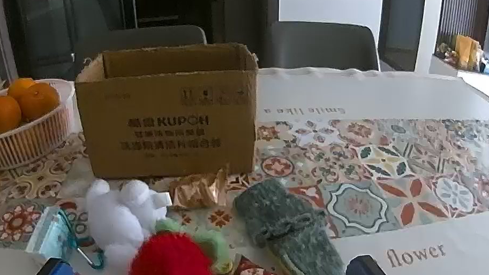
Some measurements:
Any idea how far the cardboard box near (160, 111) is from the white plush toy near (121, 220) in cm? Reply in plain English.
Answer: Somewhere around 14.6 centimetres.
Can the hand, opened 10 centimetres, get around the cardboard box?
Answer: no
